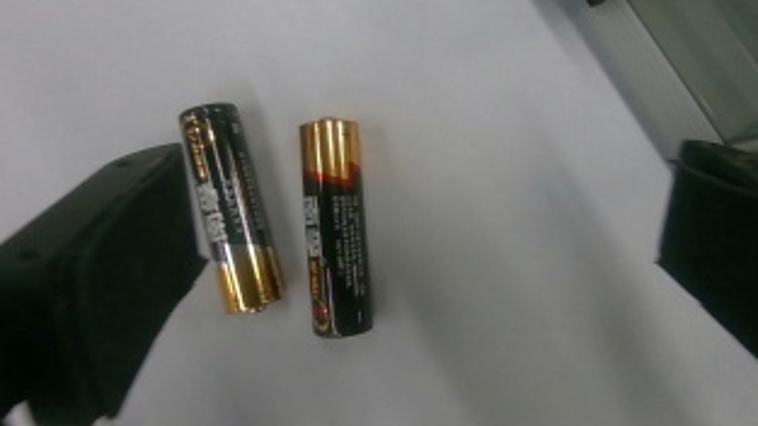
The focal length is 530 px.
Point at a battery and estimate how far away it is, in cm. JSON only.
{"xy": [224, 182], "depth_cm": 12.0}
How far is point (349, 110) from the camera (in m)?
0.132
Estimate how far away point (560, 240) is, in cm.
12.6
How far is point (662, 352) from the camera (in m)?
0.123
